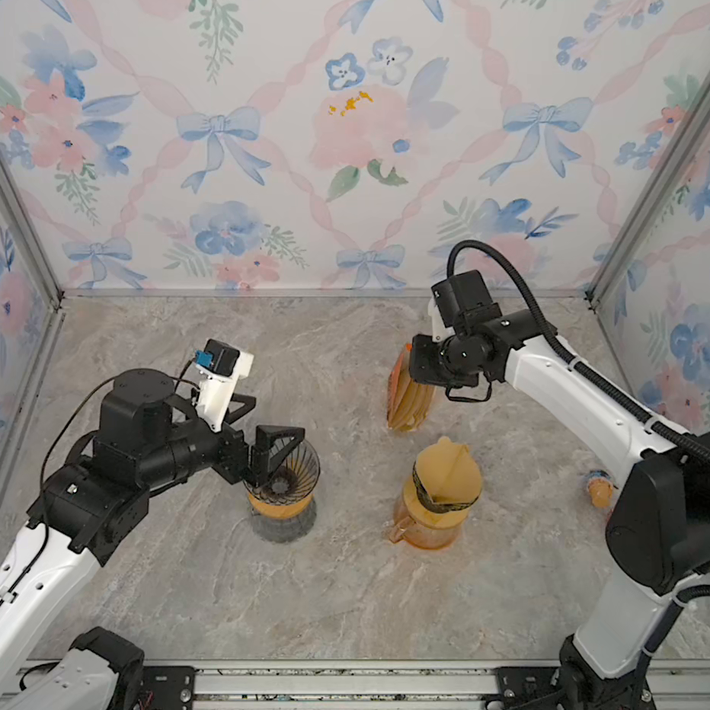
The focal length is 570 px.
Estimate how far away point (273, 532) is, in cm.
86.6
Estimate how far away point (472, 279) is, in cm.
72.2
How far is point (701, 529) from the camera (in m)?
0.493
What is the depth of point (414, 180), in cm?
108.7
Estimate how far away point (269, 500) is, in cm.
76.7
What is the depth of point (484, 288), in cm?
72.2
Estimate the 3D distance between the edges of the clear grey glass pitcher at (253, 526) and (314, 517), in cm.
9.6
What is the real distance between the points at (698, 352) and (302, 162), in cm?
77.2
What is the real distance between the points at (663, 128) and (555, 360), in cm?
68.0
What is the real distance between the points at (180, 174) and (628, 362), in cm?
99.4
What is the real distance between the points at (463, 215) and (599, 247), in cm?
31.5
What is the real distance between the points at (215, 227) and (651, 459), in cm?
89.3
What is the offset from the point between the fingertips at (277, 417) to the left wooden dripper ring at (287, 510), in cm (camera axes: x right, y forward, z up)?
1.1, 11.8, -14.8
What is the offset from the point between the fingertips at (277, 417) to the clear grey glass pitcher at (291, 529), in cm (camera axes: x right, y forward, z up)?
1.6, 16.5, -18.8
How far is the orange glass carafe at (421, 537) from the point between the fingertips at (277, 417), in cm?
36.4
